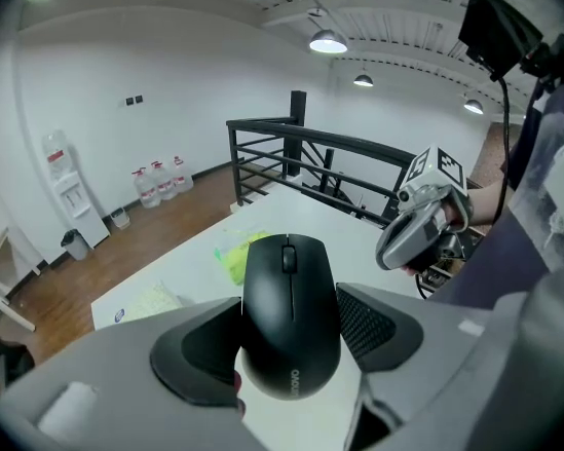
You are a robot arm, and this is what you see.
| camera-to-pixel 143,156 distance (m) | 1.6 |
| farther item, pixel 190,344 vs pixel 217,125 | pixel 217,125 |
| measured depth of pixel 331,74 (m) | 3.4 |
